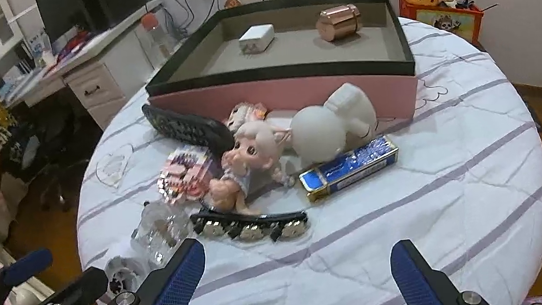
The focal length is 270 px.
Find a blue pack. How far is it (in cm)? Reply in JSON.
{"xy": [348, 166], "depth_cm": 20.3}
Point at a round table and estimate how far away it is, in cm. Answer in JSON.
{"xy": [457, 186], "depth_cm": 18.5}
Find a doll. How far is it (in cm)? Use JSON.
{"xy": [248, 160], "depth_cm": 20.0}
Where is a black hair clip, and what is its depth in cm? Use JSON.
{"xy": [250, 224], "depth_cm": 19.1}
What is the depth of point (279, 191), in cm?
21.6
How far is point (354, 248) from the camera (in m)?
0.17
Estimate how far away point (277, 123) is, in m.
0.24
